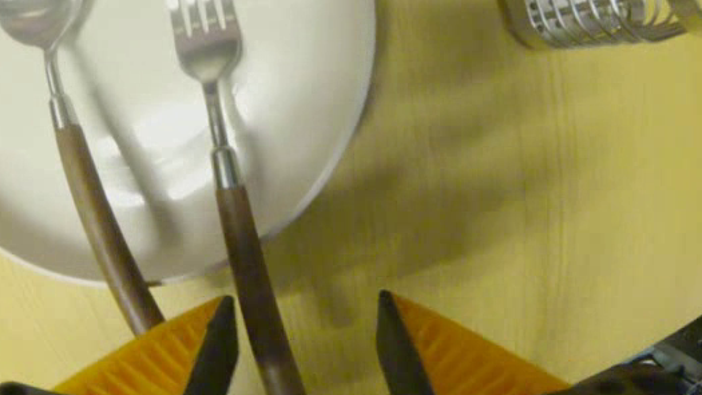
1. How much extra depth does the spot at (290,295) have over the spot at (278,176)?
A) 1.2 centimetres B) 2.1 centimetres C) 3.6 centimetres D) 6.1 centimetres
C) 3.6 centimetres
2. what is distance of the spot at (650,194) to the camera
A) 44.0 centimetres B) 21.2 centimetres
B) 21.2 centimetres
3. Tell me how far into the scene the spot at (550,113) sits, measured from the camera.
A) 10.0 centimetres B) 19.0 centimetres
B) 19.0 centimetres
4. Camera-to-spot at (492,255) range?
A) 12.7 centimetres B) 20.4 centimetres
B) 20.4 centimetres
